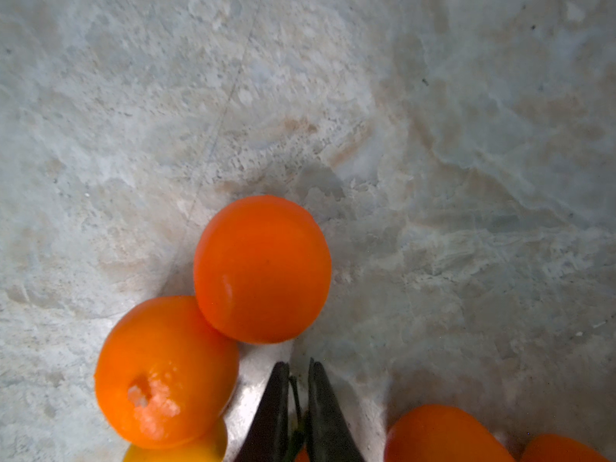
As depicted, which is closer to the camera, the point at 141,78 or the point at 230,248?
the point at 230,248

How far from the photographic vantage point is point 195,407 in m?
0.074

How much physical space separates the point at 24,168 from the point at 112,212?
0.036m

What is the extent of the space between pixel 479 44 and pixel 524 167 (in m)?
0.046

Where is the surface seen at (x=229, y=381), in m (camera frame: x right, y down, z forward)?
(-0.025, 0.044, 0.081)

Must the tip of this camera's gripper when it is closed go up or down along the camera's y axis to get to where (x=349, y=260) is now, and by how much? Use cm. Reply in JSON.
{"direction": "up", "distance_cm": 3.8}

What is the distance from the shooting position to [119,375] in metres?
0.072

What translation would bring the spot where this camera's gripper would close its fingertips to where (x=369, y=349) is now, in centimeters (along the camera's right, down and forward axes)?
(3.0, -0.5, 1.1)

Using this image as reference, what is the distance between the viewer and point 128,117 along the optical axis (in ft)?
0.303

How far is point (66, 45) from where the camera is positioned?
89 millimetres

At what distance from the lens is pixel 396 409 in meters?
0.108

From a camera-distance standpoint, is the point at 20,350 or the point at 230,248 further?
the point at 20,350

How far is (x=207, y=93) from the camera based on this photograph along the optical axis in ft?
0.306

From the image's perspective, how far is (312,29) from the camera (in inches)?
3.67

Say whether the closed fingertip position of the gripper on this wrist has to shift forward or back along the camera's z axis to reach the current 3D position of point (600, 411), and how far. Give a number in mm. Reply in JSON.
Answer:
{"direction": "forward", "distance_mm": 18}

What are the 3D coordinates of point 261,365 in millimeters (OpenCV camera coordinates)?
(-19, 50, 104)

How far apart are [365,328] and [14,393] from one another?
0.469ft

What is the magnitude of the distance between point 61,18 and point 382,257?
14.3cm

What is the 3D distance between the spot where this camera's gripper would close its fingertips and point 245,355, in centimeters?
2.2

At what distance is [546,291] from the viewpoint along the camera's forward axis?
10.7 centimetres

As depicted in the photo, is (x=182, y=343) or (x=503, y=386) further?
(x=503, y=386)

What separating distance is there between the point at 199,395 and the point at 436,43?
5.31 inches

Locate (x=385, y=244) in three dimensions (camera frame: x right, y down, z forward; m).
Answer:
(0.030, 0.005, 0.102)

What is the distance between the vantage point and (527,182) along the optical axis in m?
0.102

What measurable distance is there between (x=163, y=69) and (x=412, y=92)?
0.091m
